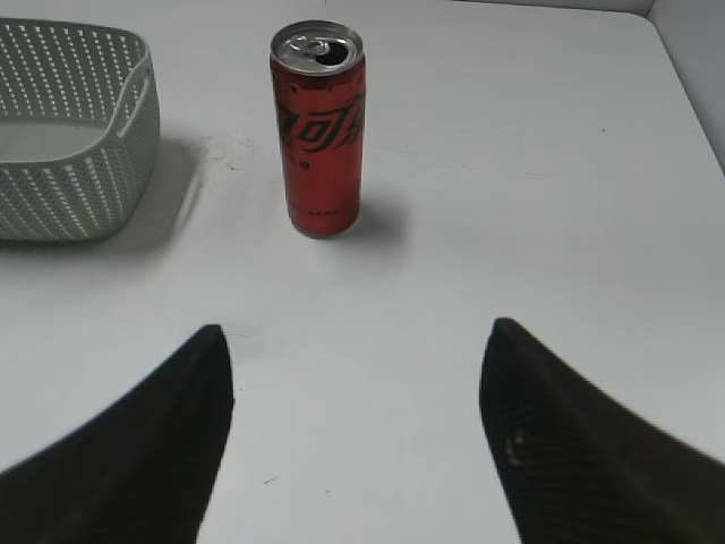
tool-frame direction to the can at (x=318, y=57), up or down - up
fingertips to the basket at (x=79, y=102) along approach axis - 36 centimetres
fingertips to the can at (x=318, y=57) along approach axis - 23 centimetres
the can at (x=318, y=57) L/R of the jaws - left
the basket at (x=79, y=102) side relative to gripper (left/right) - left
